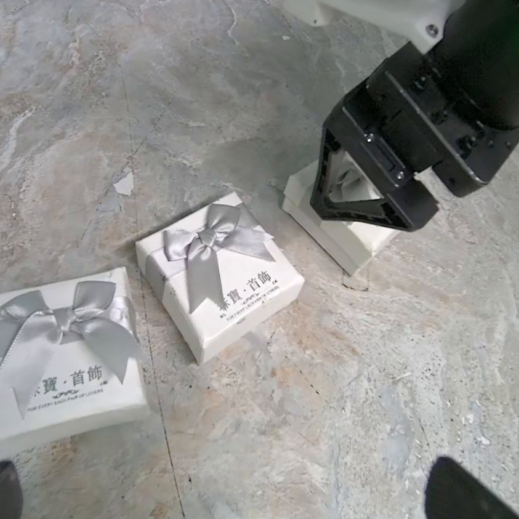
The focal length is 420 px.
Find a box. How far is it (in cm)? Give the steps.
Pixel: (258, 283)
Edges: (185, 217), (254, 326)
Size in the image = √((254 - 185)² + (326 - 217)²) = 129 px
Actual size ≈ 7.5 cm
Depth = focal length · actual size / size in the image = 420 · 7.5 / 129 = 24.4 cm
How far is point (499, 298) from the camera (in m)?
0.297
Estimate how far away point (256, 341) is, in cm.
26.3
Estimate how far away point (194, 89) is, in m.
0.385
